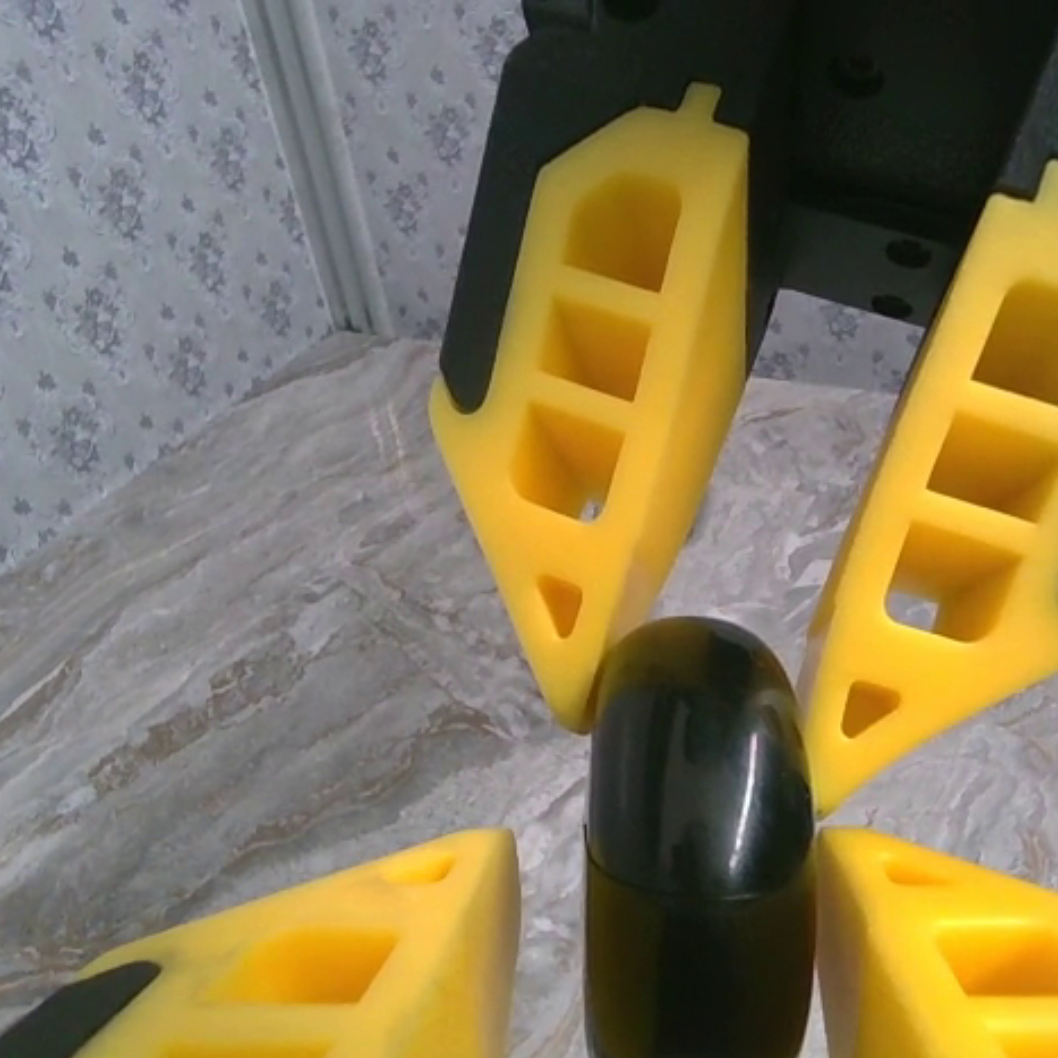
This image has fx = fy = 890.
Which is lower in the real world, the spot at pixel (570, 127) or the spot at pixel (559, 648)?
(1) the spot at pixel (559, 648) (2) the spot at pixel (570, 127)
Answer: (1) the spot at pixel (559, 648)
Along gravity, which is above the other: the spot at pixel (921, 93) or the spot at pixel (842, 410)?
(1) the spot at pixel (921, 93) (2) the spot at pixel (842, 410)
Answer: (1) the spot at pixel (921, 93)
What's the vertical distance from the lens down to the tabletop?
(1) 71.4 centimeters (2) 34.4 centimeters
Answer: (2) 34.4 centimeters
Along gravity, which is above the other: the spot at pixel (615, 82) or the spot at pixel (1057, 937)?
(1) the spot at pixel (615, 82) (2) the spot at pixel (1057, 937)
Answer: (1) the spot at pixel (615, 82)
